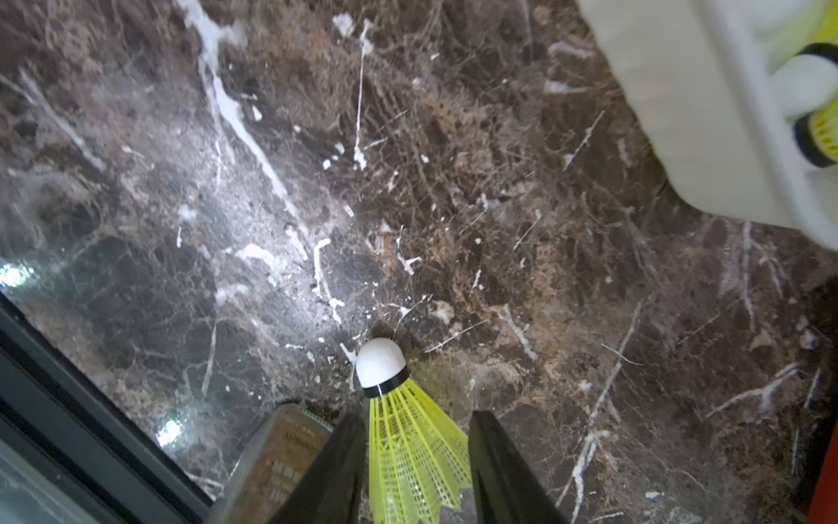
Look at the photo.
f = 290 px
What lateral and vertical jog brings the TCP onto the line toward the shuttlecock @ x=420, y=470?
Right: 0.001 metres; down: 0.057 metres
